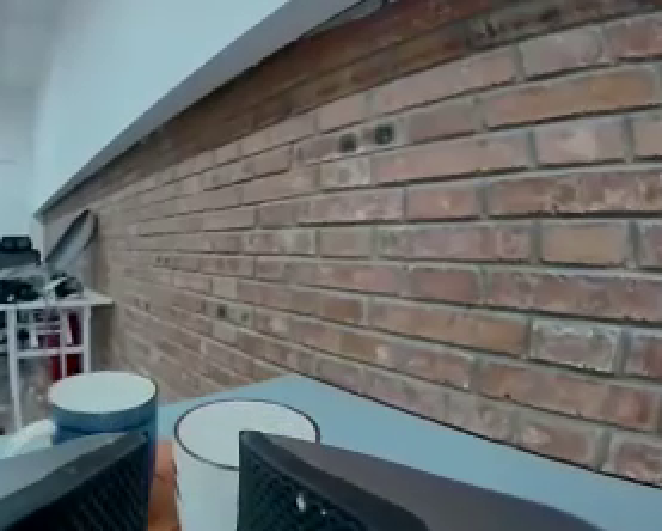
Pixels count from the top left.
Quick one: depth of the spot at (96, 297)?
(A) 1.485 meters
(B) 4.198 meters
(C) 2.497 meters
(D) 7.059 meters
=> A
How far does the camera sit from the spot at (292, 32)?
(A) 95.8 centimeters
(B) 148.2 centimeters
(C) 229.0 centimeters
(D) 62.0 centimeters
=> D
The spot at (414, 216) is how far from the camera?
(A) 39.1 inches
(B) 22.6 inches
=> B
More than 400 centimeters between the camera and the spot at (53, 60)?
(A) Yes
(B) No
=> B
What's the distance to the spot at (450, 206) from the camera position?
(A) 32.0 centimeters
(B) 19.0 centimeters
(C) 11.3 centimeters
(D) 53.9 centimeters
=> D
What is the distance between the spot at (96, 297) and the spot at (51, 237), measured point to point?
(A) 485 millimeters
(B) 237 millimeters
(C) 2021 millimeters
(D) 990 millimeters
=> C
